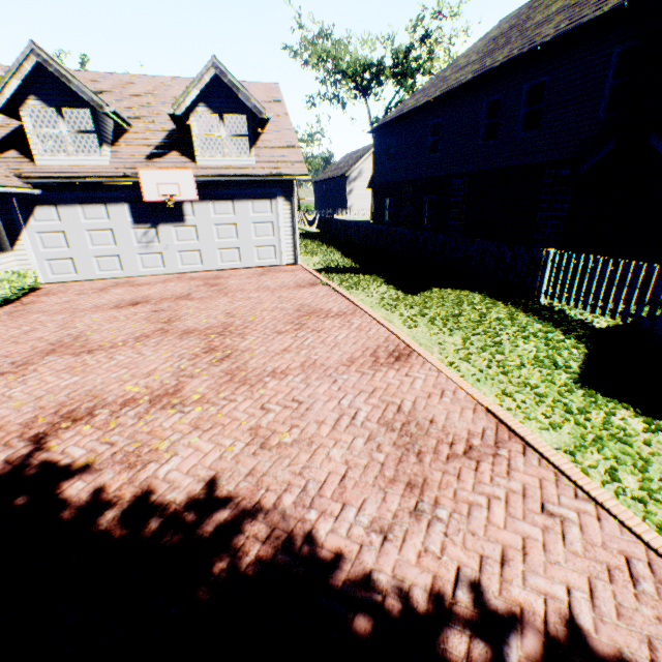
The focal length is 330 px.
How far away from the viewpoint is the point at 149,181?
11430 mm

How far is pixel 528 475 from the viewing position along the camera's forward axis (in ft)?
12.7

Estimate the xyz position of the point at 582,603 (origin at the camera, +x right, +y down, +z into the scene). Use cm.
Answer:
(207, 224, 272)

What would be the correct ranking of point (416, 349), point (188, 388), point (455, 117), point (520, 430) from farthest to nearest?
1. point (455, 117)
2. point (416, 349)
3. point (188, 388)
4. point (520, 430)

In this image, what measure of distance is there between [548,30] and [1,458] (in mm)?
17639

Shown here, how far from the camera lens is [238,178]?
40.1ft

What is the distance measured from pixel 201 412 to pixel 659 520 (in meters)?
5.53

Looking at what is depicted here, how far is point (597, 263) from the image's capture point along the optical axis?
7238 millimetres

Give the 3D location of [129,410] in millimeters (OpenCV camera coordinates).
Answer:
(-3003, 1181, 4941)

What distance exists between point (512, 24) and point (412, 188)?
8.08 metres

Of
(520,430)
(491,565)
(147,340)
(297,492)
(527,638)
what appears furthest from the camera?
(147,340)

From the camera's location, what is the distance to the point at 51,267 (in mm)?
11906

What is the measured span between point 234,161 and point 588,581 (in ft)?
46.7

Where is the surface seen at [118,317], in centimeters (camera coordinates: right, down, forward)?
(-554, -36, 862)

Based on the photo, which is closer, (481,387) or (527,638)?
(527,638)

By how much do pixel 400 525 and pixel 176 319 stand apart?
722cm

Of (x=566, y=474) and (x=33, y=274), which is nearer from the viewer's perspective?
(x=566, y=474)

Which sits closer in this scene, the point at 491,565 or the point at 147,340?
the point at 491,565

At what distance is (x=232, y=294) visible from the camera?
34.1ft

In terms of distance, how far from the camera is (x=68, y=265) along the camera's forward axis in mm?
12039

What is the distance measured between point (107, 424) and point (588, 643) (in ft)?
18.4

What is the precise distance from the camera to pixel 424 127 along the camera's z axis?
17.5m

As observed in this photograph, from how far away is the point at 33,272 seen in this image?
1177 cm
